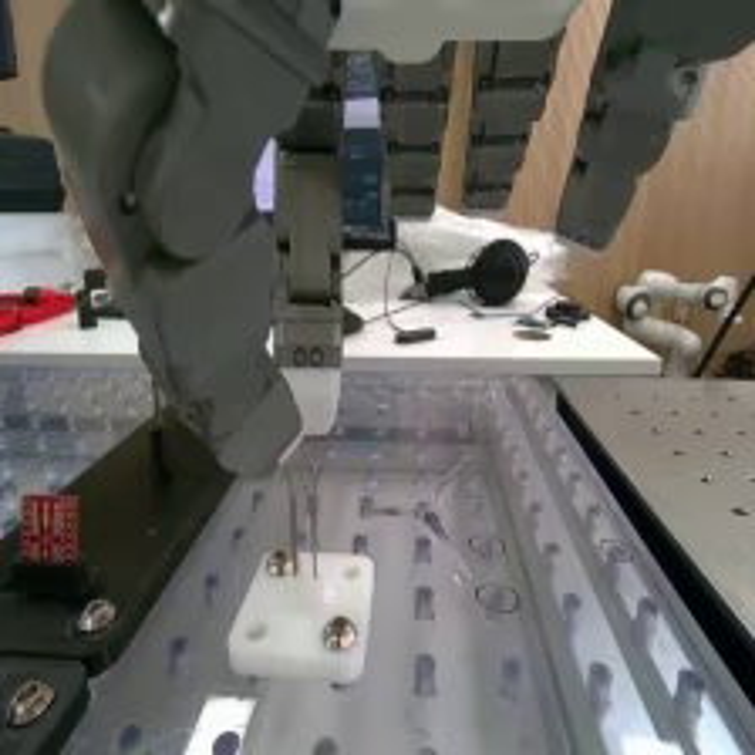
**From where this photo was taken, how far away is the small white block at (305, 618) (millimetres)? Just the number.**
141

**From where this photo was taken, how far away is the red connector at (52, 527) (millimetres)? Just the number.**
153

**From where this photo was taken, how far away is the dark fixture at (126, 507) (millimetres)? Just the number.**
193

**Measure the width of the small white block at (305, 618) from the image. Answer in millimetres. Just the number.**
40

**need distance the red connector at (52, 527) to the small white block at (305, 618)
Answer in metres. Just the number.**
0.090

